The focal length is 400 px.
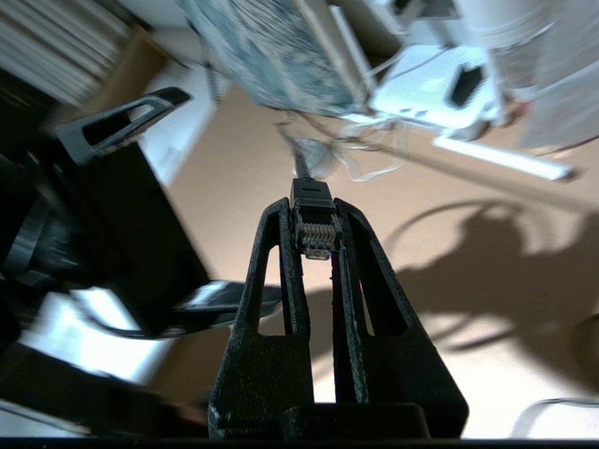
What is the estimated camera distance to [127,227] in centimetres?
19.8

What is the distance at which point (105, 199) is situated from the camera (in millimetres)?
192

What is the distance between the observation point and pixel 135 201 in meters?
0.202

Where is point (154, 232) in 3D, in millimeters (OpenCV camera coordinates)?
(-76, 4, 207)

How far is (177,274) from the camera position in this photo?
0.216 m

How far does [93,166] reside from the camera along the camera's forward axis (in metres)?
0.189

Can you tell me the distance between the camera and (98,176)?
0.190m

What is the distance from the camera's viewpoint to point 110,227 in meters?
0.192

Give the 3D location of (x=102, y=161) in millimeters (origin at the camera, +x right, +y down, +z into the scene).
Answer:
(-97, -31, 192)

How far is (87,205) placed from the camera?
0.609 feet
